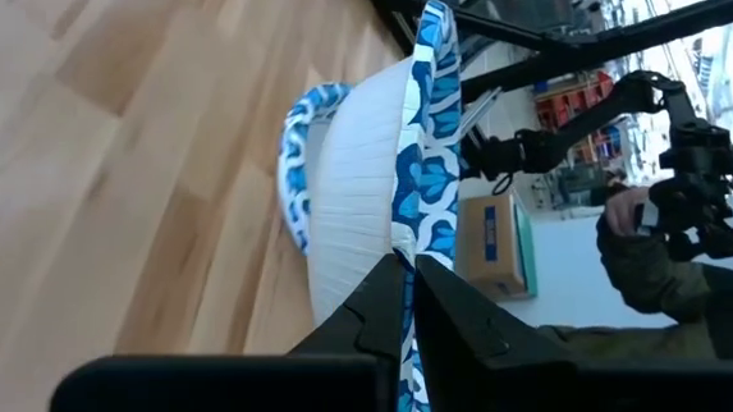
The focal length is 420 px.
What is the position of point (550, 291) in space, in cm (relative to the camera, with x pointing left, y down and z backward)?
(-148.7, 68.6, -330.0)

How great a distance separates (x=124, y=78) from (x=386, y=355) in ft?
0.860

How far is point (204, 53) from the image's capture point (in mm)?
306

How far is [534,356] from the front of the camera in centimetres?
5.6

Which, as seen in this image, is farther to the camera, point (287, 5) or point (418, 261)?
point (287, 5)

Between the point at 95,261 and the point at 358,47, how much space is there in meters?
0.396

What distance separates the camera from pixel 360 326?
0.067 metres

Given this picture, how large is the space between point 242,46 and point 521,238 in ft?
10.844

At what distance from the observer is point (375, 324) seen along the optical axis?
6.8 cm

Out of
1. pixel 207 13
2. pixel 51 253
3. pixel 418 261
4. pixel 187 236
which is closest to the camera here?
pixel 418 261

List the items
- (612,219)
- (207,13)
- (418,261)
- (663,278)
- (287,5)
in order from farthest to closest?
1. (663,278)
2. (612,219)
3. (287,5)
4. (207,13)
5. (418,261)

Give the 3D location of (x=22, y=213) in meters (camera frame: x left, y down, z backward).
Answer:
(0.162, 0.003, -0.197)

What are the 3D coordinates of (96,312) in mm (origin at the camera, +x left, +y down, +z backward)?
(140, 55, -216)

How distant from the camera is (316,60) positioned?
16.93 inches

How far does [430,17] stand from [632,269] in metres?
0.872

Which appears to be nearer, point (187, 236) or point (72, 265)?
point (72, 265)

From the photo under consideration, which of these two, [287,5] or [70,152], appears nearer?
[70,152]

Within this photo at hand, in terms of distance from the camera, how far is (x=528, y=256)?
134.47 inches

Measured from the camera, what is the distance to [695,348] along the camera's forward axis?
0.782m

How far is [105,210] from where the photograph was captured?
0.229 m

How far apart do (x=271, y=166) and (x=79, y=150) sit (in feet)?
0.472

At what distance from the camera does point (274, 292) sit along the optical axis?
1.062 ft

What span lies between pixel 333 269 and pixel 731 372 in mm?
100
